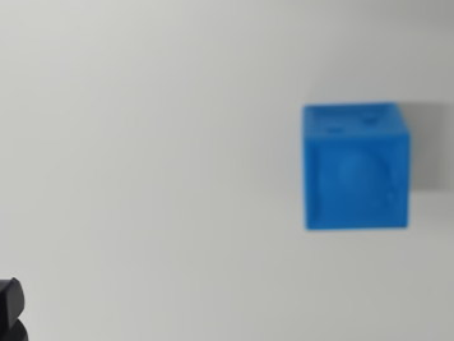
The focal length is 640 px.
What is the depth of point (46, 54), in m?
0.364
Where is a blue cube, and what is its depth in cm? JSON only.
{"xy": [356, 143], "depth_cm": 32.4}
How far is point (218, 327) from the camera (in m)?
0.418
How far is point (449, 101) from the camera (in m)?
0.369
